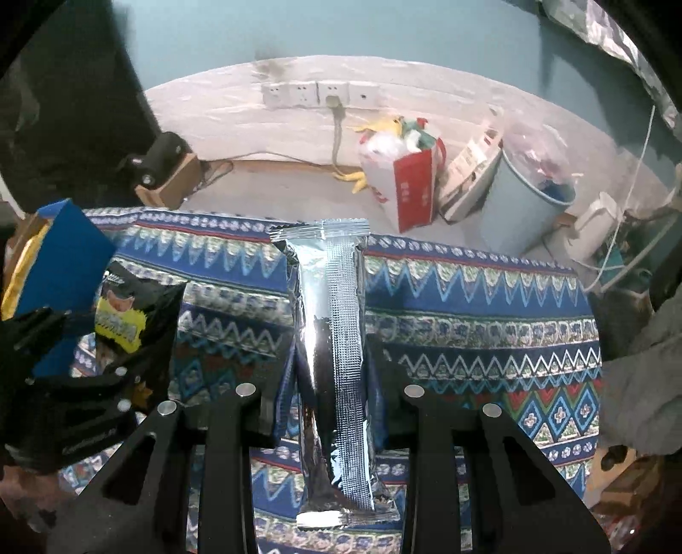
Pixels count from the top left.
1. Is the spot at pixel x=383, y=419 more remote from the camera than the spot at pixel x=270, y=246?
No
2. Quick check: how far is the spot at pixel x=325, y=153 from the spot at pixel x=383, y=419 (m)? Reply in plain English.
The 3D distance between the spot at pixel x=325, y=153 and the spot at pixel x=383, y=419 comes to 0.856 meters.
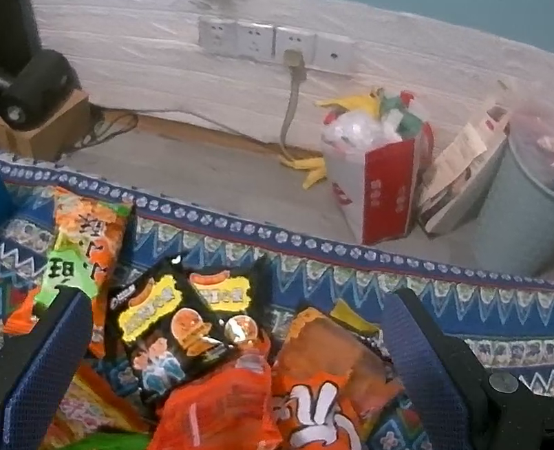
3. Is the spot at pixel x=201, y=285 more remote from the camera than the spot at pixel x=313, y=370?
Yes
4. Quick check: how far is the spot at pixel x=500, y=378 from the spot at pixel x=201, y=285 (m)? Reply in plain English.
The 3D distance between the spot at pixel x=500, y=378 and the spot at pixel x=201, y=285 comes to 0.290 meters.
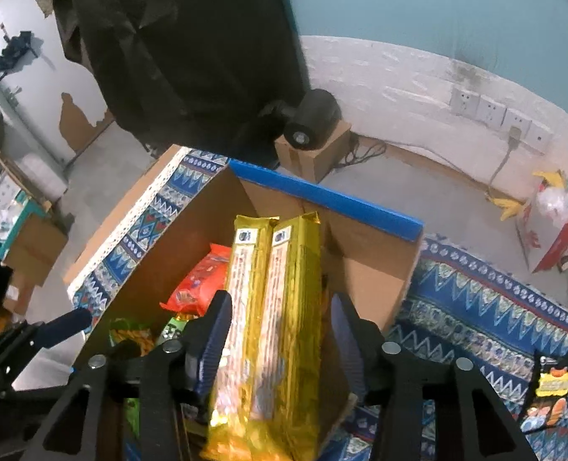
5. Is the spot at pixel x=257, y=234 more remote from the camera than the spot at pixel x=135, y=46?
No
6. Quick check: how far is the spot at pixel x=497, y=250 from the spot at pixel x=257, y=234 (m)? Reply in plain English.
The 3D distance between the spot at pixel x=497, y=250 and the spot at pixel x=257, y=234 comes to 0.772 meters.
